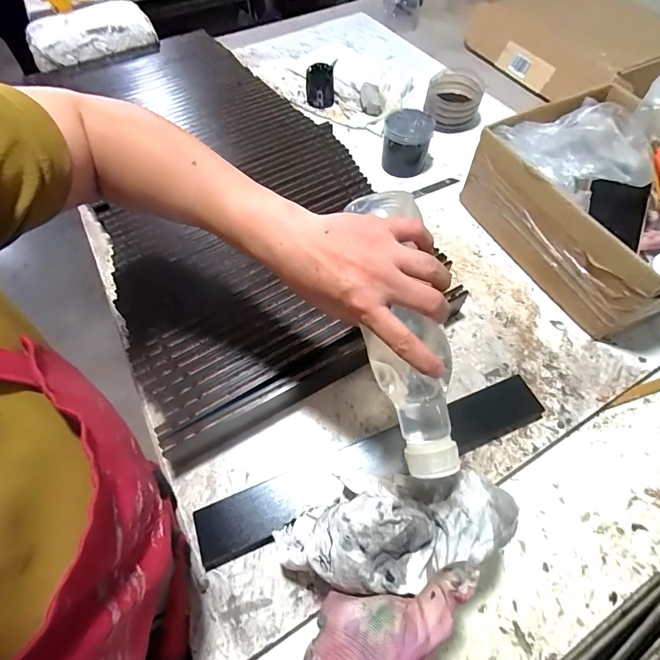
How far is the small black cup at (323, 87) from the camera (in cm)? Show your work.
Opposite edges: (321, 62), (318, 109)
Real span ≈ 9.7 cm
Apparent span = √((321 - 318)² + (109 - 62)²) = 47 px
Focal length ≈ 370 px
Distance = focal length · real span / apparent span = 370 · 9.7 / 47 = 76.4 cm
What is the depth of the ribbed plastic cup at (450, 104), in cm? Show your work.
Opposite edges: (453, 69), (453, 132)
Real span ≈ 12.3 cm
Apparent span = 132 - 69 = 63 px
Distance = focal length · real span / apparent span = 370 · 12.3 / 63 = 72.2 cm
